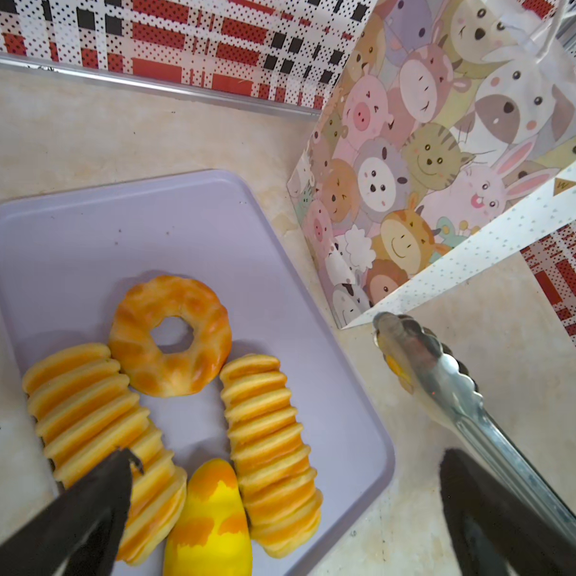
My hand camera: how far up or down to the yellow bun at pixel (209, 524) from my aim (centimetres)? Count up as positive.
-15.3

